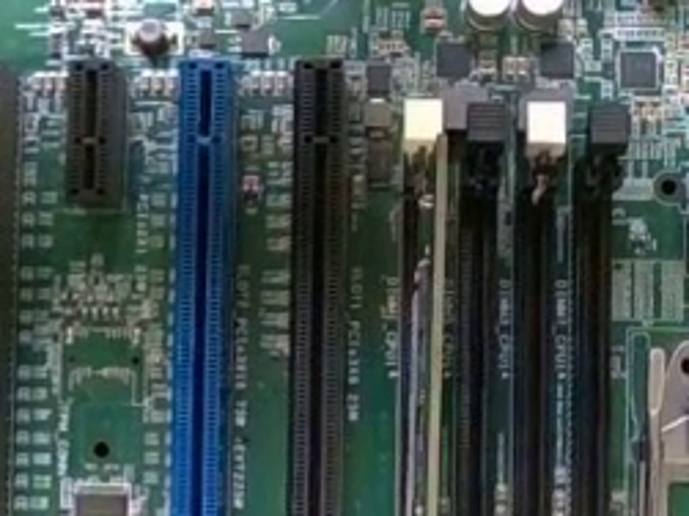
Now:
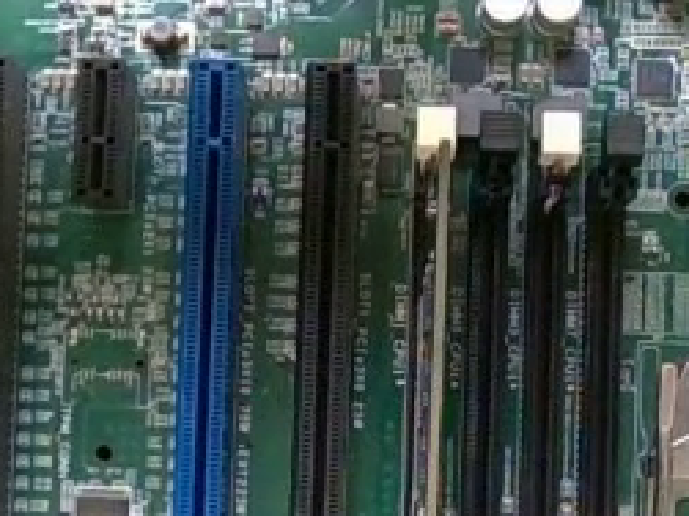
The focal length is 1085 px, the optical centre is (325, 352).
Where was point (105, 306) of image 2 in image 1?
[100, 304]
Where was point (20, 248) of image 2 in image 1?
[15, 249]
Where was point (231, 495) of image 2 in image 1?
[229, 489]
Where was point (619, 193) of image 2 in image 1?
[605, 182]
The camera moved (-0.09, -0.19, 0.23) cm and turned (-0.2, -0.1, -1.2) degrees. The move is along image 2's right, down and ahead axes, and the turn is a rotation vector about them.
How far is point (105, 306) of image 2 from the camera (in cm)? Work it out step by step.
In image 1: (100, 304)
Lens distortion: small
Without the rotation = (100, 304) rotated by (0.2, 0.1, 1.2) degrees = (103, 296)
Parallax in y = 296 − 306 = -10 px
Pixels from centre = 296 − 352 = -56 px
Depth = (focal length × move down − pixels from centre × move ahead) ÷ parallax = (1085 × (-0.19) − (-56) × 0.23) ÷ (-10) = (-206.15 − (-12.88)) ÷ (-10) = -193.27 ÷ (-10) = 19.3 cm
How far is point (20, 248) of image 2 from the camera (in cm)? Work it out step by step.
In image 1: (15, 249)
Lens distortion: small
Without the rotation = (15, 249) rotated by (0.2, 0.1, 1.2) degrees = (19, 239)
Parallax in y = 239 − 248 = -9 px, too small to triangulate
Depth ≈ 19.9 cm
